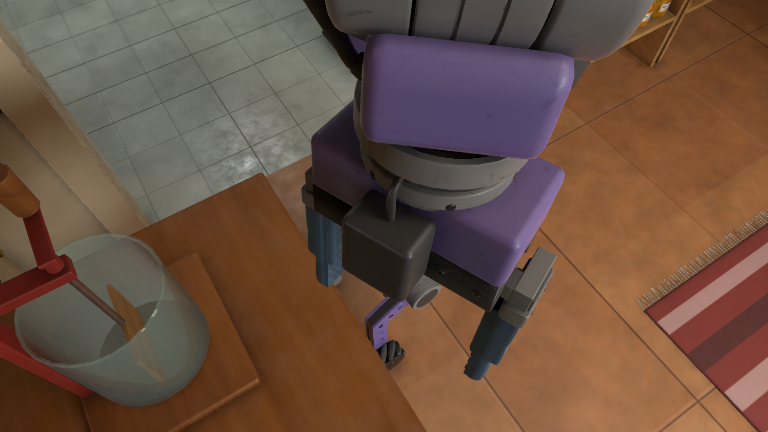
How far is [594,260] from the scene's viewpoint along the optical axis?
68.03 inches

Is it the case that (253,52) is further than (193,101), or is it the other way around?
(253,52)

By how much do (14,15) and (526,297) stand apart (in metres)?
2.974

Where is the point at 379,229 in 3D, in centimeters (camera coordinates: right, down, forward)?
(-0.2, 0.5, 20.3)

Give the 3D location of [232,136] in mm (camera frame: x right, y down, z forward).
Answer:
(-574, -301, 2034)

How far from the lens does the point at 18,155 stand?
4.206 ft

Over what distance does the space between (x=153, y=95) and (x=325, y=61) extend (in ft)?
2.316

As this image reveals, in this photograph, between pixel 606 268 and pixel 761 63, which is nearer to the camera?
pixel 606 268

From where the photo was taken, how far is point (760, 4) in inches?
94.07

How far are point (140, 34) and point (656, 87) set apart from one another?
218.2 centimetres

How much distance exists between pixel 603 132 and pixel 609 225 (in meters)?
0.412

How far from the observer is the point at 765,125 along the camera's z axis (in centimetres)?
201.6

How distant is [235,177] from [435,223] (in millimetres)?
1814

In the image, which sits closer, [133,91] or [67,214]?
[67,214]

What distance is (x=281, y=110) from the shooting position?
6.890 feet

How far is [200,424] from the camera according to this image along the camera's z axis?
0.660 m

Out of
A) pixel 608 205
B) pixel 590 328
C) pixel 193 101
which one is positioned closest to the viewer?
pixel 590 328

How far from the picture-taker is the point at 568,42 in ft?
0.467

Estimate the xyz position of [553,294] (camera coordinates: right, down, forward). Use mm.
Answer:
(527, 244, 1668)

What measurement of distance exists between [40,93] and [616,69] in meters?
2.007

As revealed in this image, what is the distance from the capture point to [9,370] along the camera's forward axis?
700 mm

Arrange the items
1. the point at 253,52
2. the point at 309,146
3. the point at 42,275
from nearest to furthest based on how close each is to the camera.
the point at 42,275 → the point at 309,146 → the point at 253,52

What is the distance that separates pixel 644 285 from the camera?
1.678m
